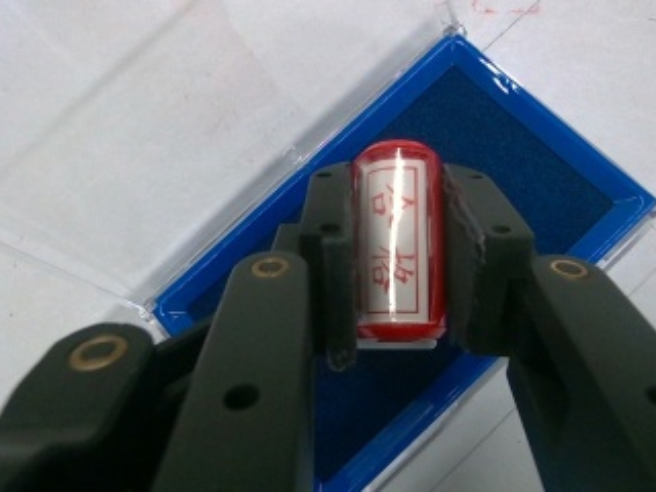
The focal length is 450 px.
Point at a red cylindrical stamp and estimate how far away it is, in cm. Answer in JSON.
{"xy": [396, 169], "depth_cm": 10.7}
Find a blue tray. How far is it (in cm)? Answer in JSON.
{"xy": [456, 107], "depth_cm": 14.2}
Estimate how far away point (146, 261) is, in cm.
15.9
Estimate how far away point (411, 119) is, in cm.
14.3
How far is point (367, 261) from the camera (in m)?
0.105
